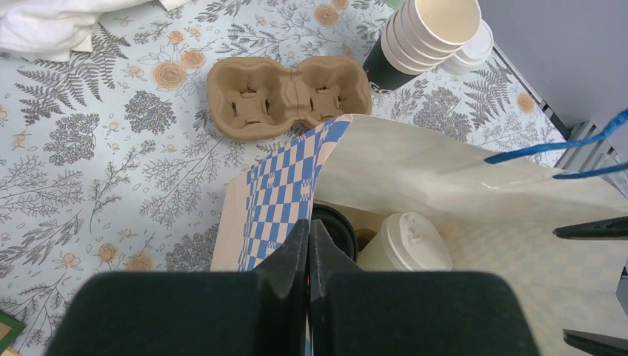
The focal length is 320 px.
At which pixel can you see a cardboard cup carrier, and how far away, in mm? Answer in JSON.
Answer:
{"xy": [289, 96], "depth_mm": 409}

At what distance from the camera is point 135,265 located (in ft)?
1.245

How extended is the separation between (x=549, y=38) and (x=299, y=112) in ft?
1.731

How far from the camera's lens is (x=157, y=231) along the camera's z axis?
39.3cm

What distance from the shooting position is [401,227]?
1.077 ft

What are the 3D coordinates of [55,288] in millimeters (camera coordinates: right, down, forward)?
(-292, 120, 354)

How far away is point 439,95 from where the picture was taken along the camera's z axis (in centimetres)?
55.1

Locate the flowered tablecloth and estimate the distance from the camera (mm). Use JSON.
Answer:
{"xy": [111, 148], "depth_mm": 394}

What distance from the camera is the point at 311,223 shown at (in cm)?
13.8

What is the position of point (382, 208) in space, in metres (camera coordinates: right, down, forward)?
(0.073, 0.029, 0.347)

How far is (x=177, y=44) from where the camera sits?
0.439m

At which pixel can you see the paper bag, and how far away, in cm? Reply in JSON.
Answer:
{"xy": [443, 170], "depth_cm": 23.9}

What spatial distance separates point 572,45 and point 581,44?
0.014 meters

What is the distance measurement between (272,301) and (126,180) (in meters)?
0.418

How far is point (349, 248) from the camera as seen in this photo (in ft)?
1.055

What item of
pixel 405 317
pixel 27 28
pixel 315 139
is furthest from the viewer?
pixel 27 28

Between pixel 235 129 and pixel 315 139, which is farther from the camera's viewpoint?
pixel 235 129

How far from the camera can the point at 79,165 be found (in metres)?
0.381

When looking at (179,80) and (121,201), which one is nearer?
(121,201)

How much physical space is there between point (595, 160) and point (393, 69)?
511 mm
